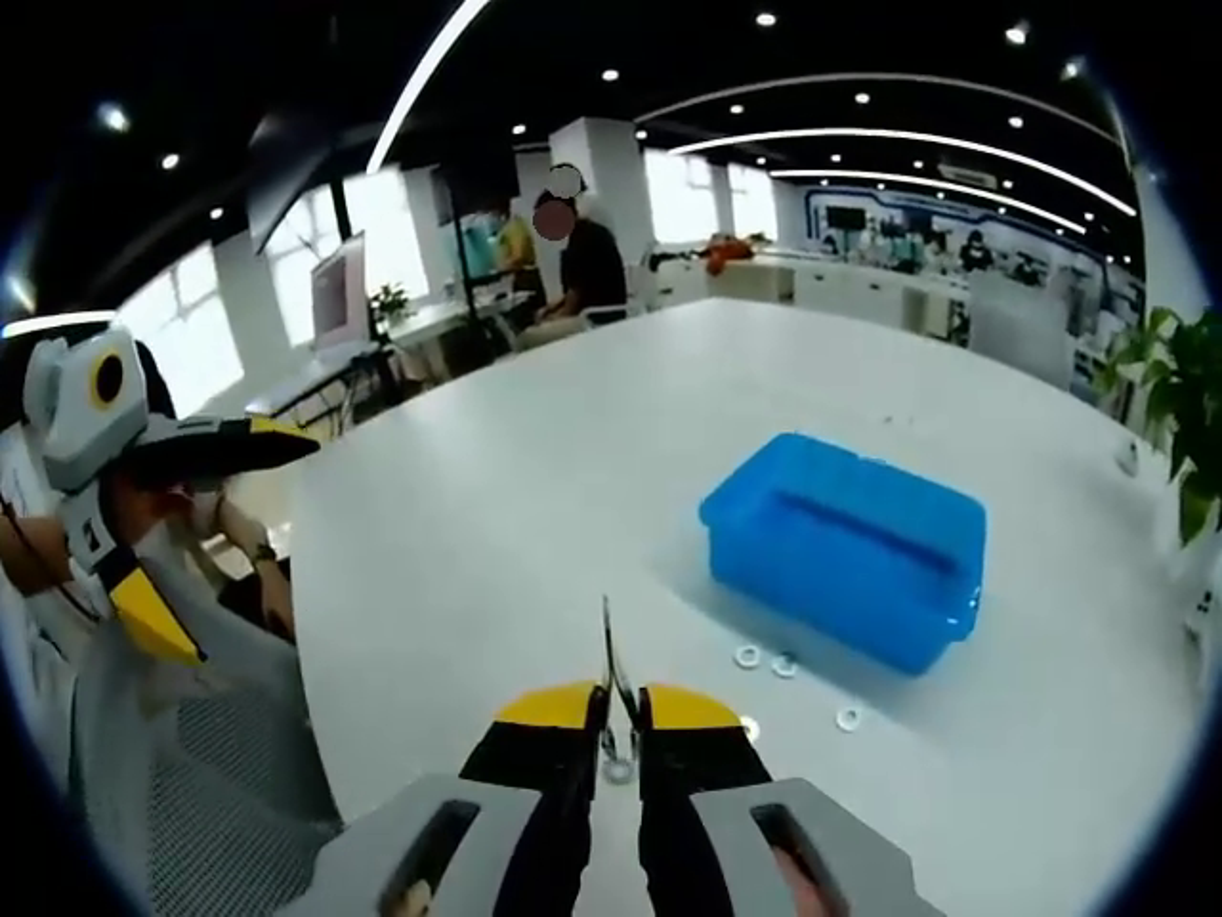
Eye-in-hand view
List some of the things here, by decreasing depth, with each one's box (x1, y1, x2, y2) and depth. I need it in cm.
computer monitor: [827, 206, 867, 231]; 362.8 cm
green potted plant: [370, 285, 411, 325]; 244.3 cm
computer monitor: [441, 214, 498, 285]; 145.1 cm
computer monitor: [311, 233, 370, 352]; 61.8 cm
blue plastic bin: [699, 434, 985, 674]; 22.6 cm
metal washer: [733, 644, 762, 671]; 19.6 cm
metal washer: [771, 653, 798, 678]; 18.7 cm
metal washer: [601, 758, 636, 785]; 15.5 cm
metal washer: [836, 707, 863, 734]; 15.2 cm

